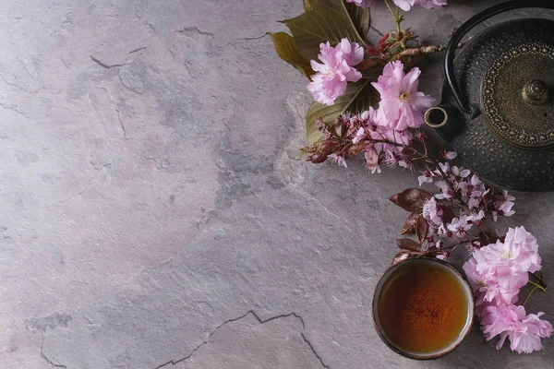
Determine the physical width of the pink cherry blossom flower at (504, 266). Report lengths in centimeters.

About 5.7 centimetres

Determine the physical width of the cup rim. Report lengths in centimeters.

About 7.8 centimetres

Determine the physical width of the small black ceramic cup. Report lengths in centimeters.

About 7.8 centimetres

Determine the physical width of the pink blossom cluster at (504, 291). Report lengths in centimeters.

About 5.3 centimetres

